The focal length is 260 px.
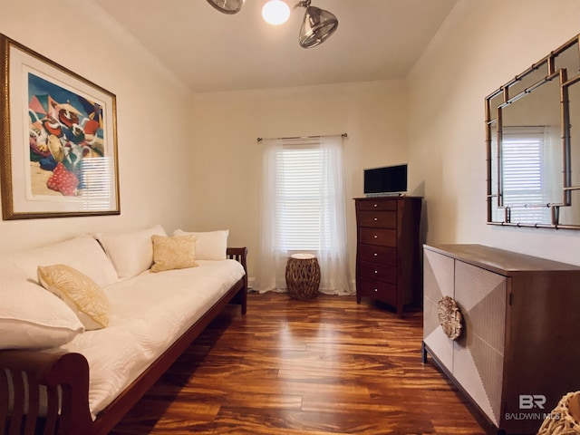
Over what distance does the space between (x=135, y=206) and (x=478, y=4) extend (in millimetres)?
3319

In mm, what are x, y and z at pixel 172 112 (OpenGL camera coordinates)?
(-1452, 1295, -3242)

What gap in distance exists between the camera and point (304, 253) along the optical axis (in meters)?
3.54

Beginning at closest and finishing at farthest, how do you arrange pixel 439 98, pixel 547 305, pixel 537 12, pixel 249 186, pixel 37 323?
1. pixel 37 323
2. pixel 547 305
3. pixel 537 12
4. pixel 439 98
5. pixel 249 186

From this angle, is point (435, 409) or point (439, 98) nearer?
point (435, 409)

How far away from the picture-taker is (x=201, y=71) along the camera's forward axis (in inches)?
121

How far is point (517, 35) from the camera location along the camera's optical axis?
1.54m

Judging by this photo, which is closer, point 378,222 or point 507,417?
point 507,417

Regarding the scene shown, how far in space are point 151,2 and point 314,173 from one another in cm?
229

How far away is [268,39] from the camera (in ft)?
8.16

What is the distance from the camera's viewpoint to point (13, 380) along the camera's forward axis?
85 centimetres

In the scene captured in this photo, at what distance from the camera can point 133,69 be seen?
8.50 feet

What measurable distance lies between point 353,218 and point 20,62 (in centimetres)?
328

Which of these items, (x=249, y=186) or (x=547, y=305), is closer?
(x=547, y=305)

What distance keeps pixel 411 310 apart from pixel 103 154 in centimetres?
336

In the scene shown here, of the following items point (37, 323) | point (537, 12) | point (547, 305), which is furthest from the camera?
point (537, 12)

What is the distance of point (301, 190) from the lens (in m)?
3.53

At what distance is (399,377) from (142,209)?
271 centimetres

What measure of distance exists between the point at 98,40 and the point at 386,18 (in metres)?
2.42

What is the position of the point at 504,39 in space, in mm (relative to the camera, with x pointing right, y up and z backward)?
(1343, 1116, -1643)

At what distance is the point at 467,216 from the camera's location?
6.75ft

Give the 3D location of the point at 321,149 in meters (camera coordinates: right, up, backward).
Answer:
(0.41, 0.90, -3.46)

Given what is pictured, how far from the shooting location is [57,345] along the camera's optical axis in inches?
37.2
